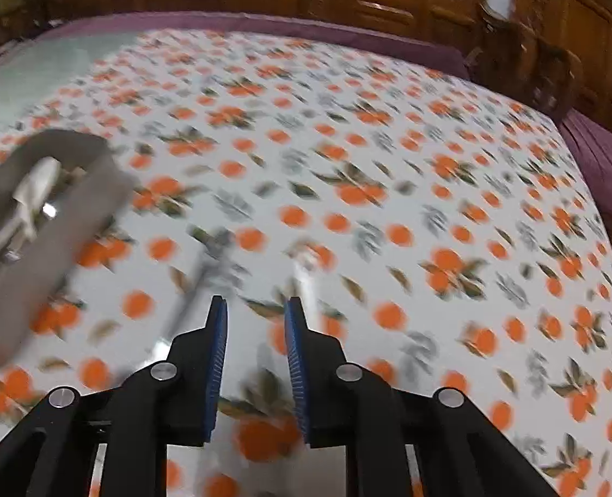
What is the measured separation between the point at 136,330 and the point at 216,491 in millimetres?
114

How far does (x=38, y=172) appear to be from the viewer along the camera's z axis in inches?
8.96

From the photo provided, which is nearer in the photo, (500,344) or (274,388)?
(274,388)

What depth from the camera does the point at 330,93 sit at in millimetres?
404

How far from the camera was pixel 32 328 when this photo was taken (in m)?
0.176

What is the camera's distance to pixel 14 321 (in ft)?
0.516

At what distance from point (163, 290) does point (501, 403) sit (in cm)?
25.0

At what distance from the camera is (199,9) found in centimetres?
105.3

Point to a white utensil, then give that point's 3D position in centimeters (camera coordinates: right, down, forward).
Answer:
(303,272), at (-0.2, 1.7, 23.7)

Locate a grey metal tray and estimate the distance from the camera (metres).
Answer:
(39, 288), 0.179 metres

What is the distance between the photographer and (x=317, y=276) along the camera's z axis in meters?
0.236

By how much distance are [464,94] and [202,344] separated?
0.553 m

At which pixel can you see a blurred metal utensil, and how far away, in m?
(204, 272), 0.228 m

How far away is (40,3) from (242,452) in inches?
85.56

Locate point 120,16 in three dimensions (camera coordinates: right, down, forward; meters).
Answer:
(-0.811, -1.064, 1.079)

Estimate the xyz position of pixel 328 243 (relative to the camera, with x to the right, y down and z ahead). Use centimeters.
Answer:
(1.7, -0.4, 25.4)

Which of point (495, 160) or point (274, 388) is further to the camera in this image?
point (495, 160)

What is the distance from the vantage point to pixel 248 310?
21.4cm

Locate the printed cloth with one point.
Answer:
(421, 185)

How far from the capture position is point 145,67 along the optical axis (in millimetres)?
435

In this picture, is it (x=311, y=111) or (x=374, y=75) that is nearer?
(x=311, y=111)
